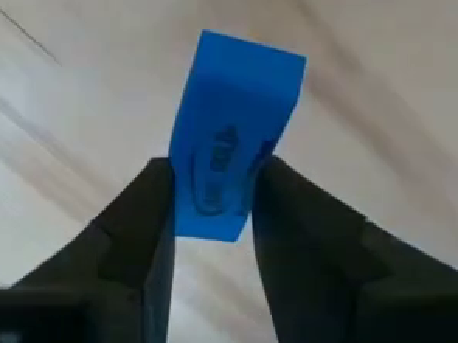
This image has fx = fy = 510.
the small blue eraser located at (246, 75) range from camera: 89 mm
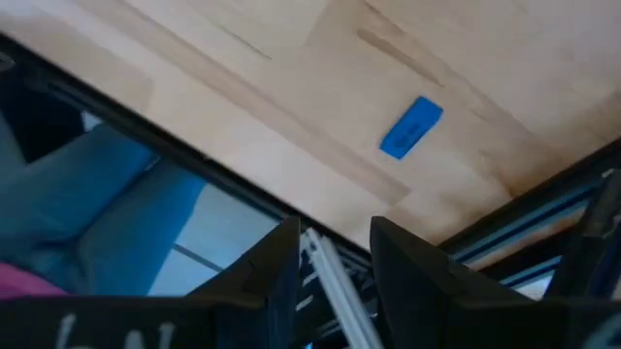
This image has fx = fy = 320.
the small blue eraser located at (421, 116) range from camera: 227 mm
